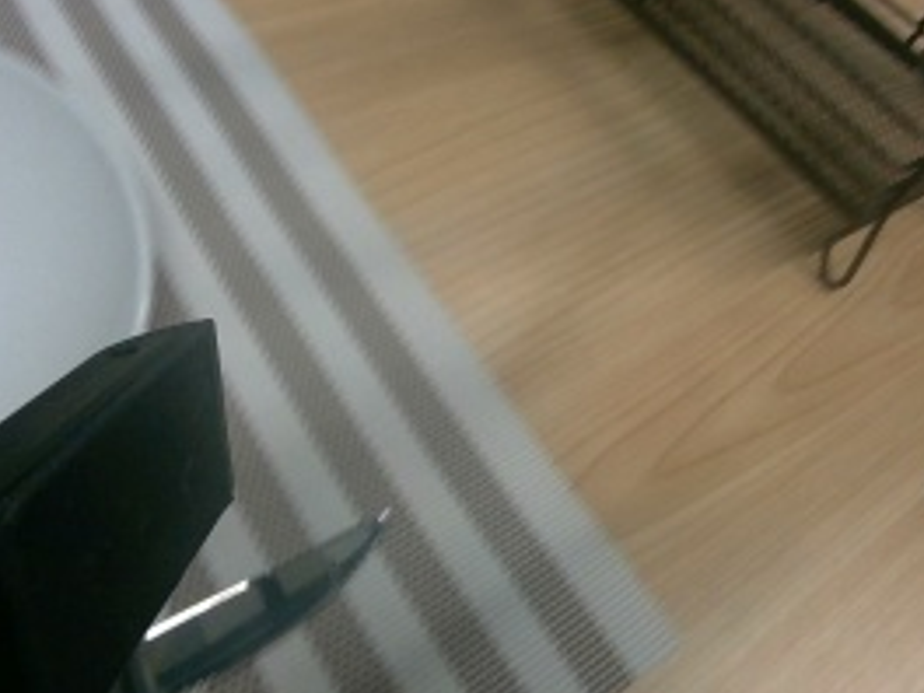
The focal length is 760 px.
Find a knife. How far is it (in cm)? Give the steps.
Location: (225, 628)
Endpoints: (218, 596), (252, 653)
Size in the image = sqrt((252 - 218)**2 + (653 - 596)**2) = 66 px
True size ~ 1.4 cm
Depth = focal length * true size / size in the image = 760 * 1.4 / 66 = 16.1 cm
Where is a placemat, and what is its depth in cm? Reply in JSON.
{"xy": [491, 628], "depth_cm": 17.2}
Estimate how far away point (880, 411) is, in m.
0.221
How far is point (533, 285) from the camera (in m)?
0.223
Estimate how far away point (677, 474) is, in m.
0.200
